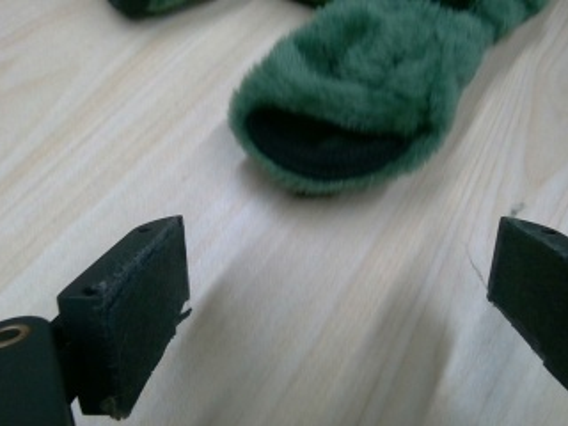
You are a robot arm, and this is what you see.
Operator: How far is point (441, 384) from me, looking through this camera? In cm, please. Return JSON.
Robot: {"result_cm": 10.5}
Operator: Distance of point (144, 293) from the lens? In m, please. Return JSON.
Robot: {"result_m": 0.072}
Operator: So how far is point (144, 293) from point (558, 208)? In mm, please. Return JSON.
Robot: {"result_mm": 135}
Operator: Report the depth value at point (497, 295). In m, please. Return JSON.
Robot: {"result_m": 0.081}
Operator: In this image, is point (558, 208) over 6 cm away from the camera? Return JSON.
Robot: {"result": true}
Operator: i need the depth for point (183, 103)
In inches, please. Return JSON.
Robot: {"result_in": 5.7}
